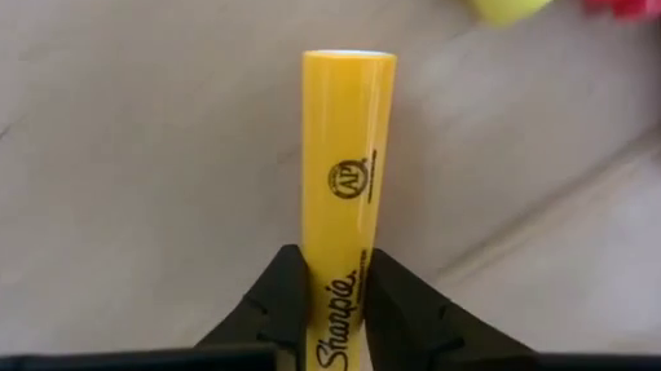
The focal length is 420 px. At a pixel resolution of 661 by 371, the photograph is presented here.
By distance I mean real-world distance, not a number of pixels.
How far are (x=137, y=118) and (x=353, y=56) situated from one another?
0.06 metres

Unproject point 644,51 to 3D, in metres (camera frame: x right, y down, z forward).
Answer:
(0.073, -0.031, 0.102)

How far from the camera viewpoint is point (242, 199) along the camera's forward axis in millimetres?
113

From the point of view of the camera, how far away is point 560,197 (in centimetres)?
11.6

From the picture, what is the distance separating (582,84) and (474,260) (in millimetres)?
53

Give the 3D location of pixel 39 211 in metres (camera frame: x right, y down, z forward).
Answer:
(-0.083, 0.007, 0.113)

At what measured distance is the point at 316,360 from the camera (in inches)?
3.85

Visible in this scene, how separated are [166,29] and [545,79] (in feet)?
0.30

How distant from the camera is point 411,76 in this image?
0.10 meters

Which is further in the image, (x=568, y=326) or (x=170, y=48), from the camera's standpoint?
(x=568, y=326)

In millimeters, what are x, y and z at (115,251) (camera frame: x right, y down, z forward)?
(-63, 19, 118)

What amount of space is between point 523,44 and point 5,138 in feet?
0.43

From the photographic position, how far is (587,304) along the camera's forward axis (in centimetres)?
12.9

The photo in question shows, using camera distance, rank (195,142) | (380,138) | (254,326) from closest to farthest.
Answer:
(254,326)
(380,138)
(195,142)

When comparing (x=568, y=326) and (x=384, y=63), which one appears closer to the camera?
(x=384, y=63)

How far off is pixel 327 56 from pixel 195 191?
0.181ft

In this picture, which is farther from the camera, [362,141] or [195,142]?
[195,142]

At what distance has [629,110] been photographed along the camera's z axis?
10.8 centimetres

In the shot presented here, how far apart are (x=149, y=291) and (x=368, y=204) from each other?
7.7 cm

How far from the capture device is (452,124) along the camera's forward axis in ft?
0.35

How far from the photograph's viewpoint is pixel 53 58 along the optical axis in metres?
0.10

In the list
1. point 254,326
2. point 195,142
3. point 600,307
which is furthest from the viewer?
point 600,307

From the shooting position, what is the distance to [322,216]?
8.9cm
